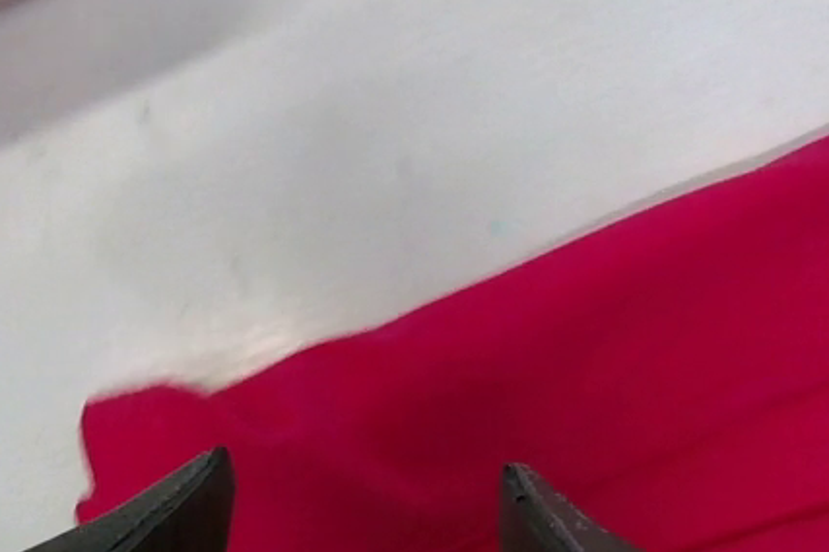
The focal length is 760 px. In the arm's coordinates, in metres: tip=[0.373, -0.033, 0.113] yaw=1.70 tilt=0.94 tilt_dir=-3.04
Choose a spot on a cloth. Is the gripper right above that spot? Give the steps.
Cloth: pixel (762, 372)
Spot straight below the gripper: (367, 456)
Offset right in the image ≈ 0.132 m
Offset up in the image ≈ 0.028 m
Image right, in the arm's axes = (cos(yaw), sin(yaw)) = (cos(1.70), sin(1.70)) = (-0.129, 0.992)
Image up, in the arm's axes = (-sin(yaw), cos(yaw)) = (-0.992, -0.129)
Move = offset right × image right + offset up × image up = 0.132 × (-0.129, 0.992) + 0.028 × (-0.992, -0.129) = (-0.045, 0.127) m
Goal = tip + move = (0.373, -0.033) + (-0.045, 0.127) = (0.328, 0.094) m
Length of the move = √((-0.045)² + 0.127²) = 0.135 m
Lined up (within 0.02 m)? 0.135 ≥ 0.02, so no
